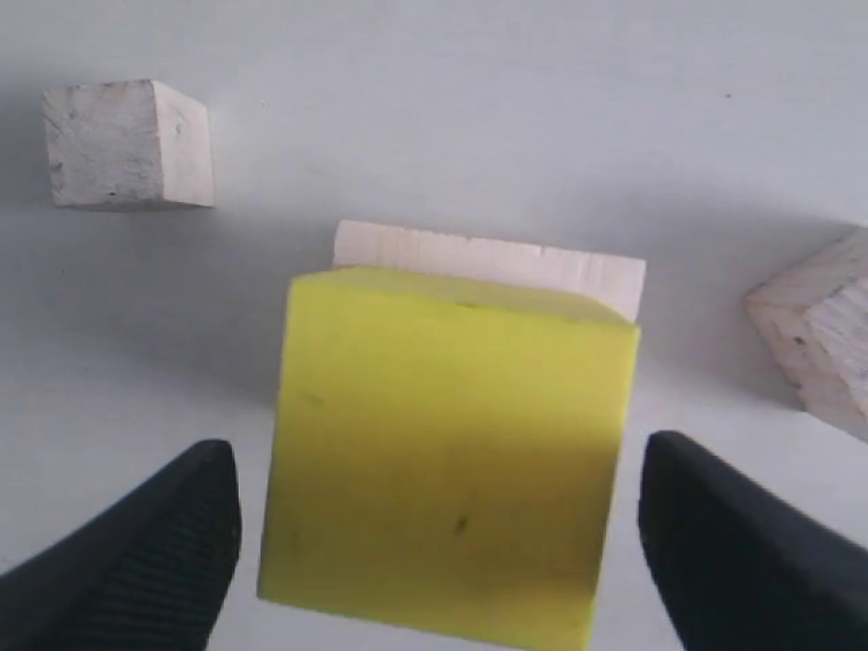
Prompt: Please determine whether the large pale wood cube @ (x=128, y=141) exceeds 30 cm in straight-line distance from the gripper's fingertips. Return a boolean.
Response: false

Prompt: With respect to the large pale wood cube @ (x=128, y=141), what is the relative position of the yellow cube @ (x=450, y=407) along the camera's left/right, up/down and forward/back axes? Use cm.
Response: right: 10.1 cm, down: 6.9 cm and back: 10.5 cm

Prompt: Is the yellow cube @ (x=450, y=407) supposed to come closer to the camera or go farther from the camera to get to the medium pale wood cube @ (x=606, y=278)?
Response: farther

Prompt: Moving the yellow cube @ (x=450, y=407) horizontally to reach the medium pale wood cube @ (x=606, y=278): right or left?
Response: right

